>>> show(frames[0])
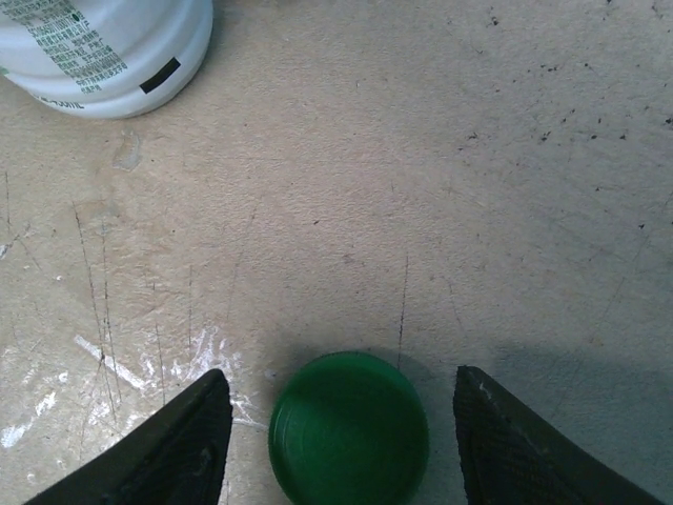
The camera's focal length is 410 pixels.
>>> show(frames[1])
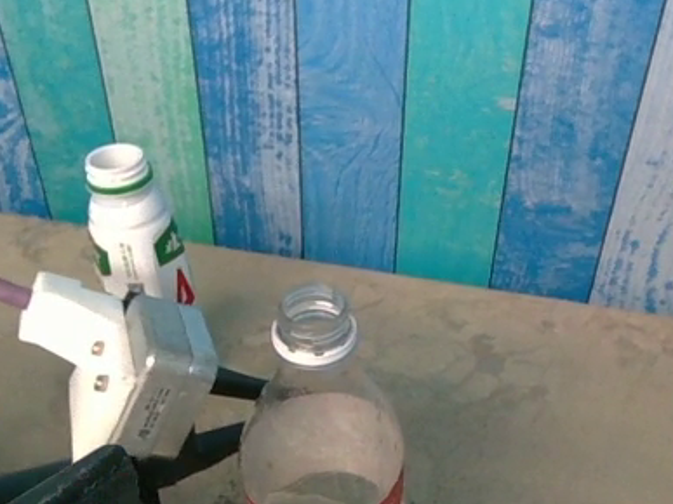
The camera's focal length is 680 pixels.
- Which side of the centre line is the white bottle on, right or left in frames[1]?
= left
